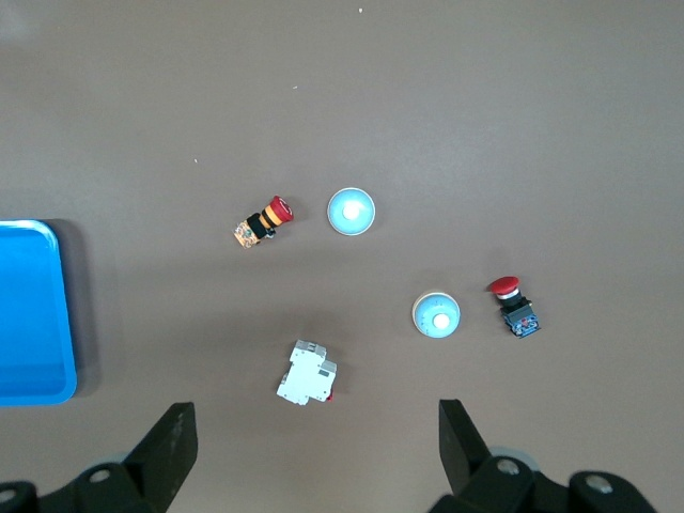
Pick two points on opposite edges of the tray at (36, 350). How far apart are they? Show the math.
Actual size ≈ 26.0 cm
Edges: (38, 221), (38, 404)
Apparent size = 404 − 221 = 183 px
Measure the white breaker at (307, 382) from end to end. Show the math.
Actual size ≈ 8.3 cm
Edges: (300, 404), (322, 346)
Apparent size = √((322 − 300)² + (404 − 346)²) = 62 px
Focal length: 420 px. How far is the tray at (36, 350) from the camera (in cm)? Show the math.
Distance = focal length × actual size ÷ apparent size = 420 × 26.0 ÷ 183 = 59.7 cm
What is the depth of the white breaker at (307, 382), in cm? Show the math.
Distance = focal length × actual size ÷ apparent size = 420 × 8.3 ÷ 62 = 56.2 cm
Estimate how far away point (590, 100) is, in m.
0.534
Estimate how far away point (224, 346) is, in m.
0.595
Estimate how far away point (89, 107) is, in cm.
55.8
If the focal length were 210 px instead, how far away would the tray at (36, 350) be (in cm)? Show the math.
Distance = focal length × actual size ÷ apparent size = 210 × 26.0 ÷ 183 = 29.8 cm
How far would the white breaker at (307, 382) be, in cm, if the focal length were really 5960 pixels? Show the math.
Distance = focal length × actual size ÷ apparent size = 5960 × 8.3 ÷ 62 = 797.9 cm
